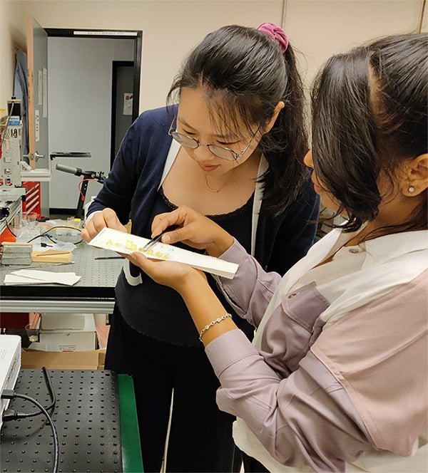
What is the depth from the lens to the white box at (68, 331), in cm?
186.5
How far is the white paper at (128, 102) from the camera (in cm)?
503.1
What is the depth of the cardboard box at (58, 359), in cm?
178.2
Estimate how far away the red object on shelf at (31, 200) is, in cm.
331.2
